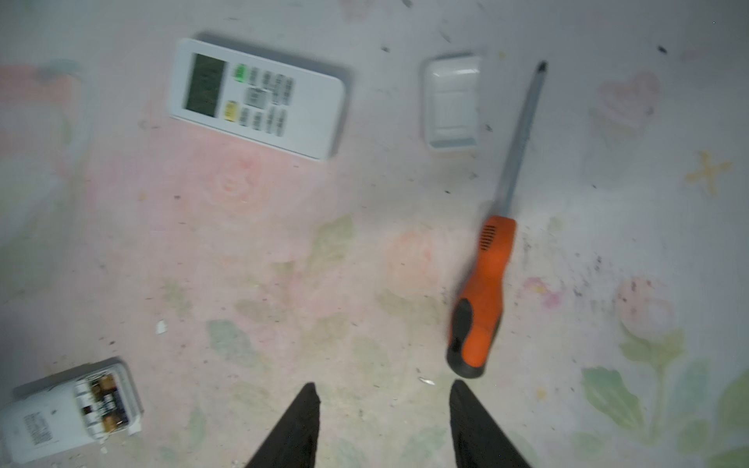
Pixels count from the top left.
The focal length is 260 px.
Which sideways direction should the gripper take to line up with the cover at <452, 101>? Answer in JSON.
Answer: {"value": "right"}
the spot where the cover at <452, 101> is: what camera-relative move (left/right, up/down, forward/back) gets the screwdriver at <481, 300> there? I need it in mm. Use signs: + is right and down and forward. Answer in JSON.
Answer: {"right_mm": -14, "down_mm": -128, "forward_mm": 17}
